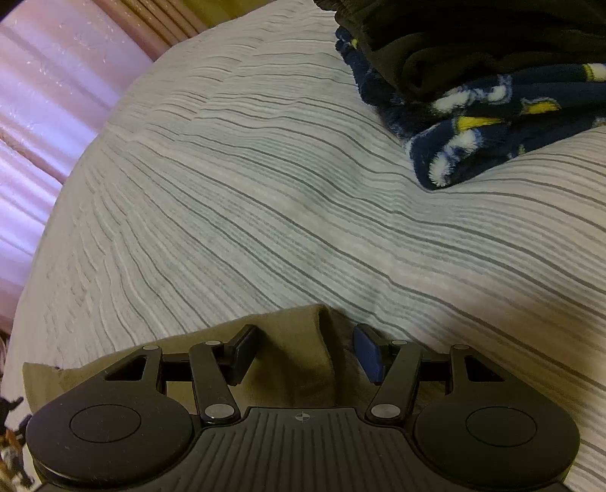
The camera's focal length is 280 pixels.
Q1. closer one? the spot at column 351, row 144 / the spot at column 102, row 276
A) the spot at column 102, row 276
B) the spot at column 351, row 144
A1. B

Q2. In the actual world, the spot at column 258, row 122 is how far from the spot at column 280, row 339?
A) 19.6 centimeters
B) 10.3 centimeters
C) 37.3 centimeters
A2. A

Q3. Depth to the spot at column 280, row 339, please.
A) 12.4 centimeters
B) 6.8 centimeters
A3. A

